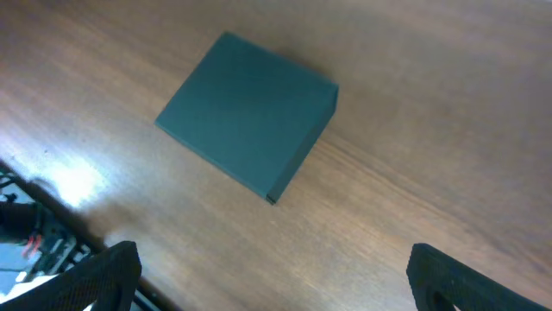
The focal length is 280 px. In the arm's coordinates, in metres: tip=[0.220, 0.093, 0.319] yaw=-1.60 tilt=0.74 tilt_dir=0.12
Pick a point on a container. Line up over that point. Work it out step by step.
Container: pixel (246, 112)
Where the gripper would land: (304, 245)
Offset right in the image ≈ -0.074 m
Offset up in the image ≈ 0.177 m
Image right, in the arm's axes = (cos(yaw), sin(yaw)) = (cos(-1.60), sin(-1.60)) = (-0.029, -1.000)
Image up, in the arm's axes = (-sin(yaw), cos(yaw)) = (1.000, -0.029)
Move = offset right × image right + offset up × image up = -0.074 × (-0.029, -1.000) + 0.177 × (1.000, -0.029) = (0.179, 0.069) m
New position = tip + move = (0.220, 0.093) + (0.179, 0.069) = (0.399, 0.162) m
Length of the move = √(0.179² + 0.069²) = 0.192 m
Lined up before the move (within 0.02 m)? 0.192 ≥ 0.02, so no
